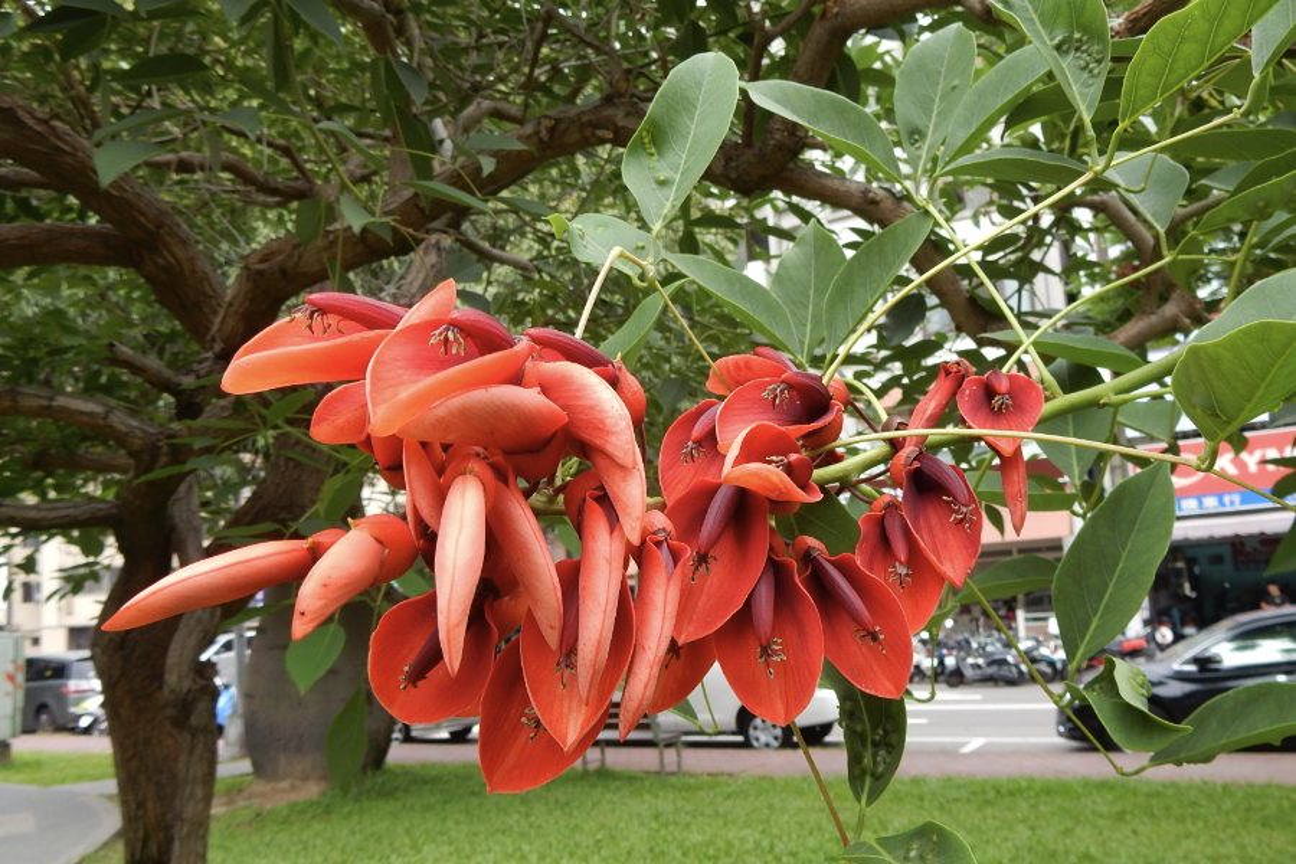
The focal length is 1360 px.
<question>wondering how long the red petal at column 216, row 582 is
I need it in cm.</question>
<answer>6</answer>
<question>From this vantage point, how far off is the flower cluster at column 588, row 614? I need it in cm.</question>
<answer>34</answer>
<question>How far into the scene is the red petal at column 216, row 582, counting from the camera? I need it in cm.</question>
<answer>35</answer>
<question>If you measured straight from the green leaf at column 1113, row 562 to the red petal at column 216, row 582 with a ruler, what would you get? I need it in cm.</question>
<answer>25</answer>
